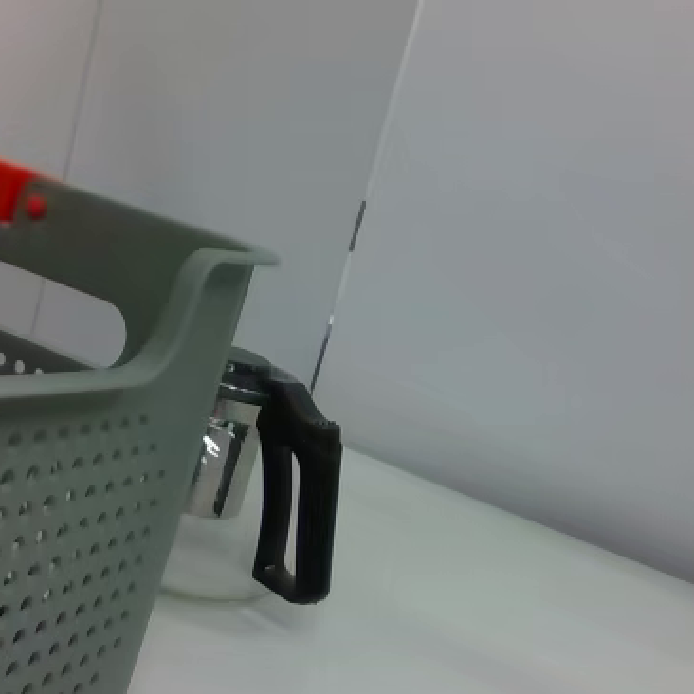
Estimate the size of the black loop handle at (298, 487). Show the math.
Actual size: about 10.8 cm
Edges: (294, 602), (302, 386)
Size in pixels = sqrt((302 - 294)^2 + (602 - 386)^2) = 216 px
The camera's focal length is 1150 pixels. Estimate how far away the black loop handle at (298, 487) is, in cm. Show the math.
Depth = focal length * actual size / size in pixels = 1150 * 10.8 / 216 = 57.5 cm
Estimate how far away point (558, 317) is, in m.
0.919
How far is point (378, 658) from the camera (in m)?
0.586
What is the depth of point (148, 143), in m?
0.897
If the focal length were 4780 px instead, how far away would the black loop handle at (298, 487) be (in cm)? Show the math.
Depth = focal length * actual size / size in pixels = 4780 * 10.8 / 216 = 239.0 cm
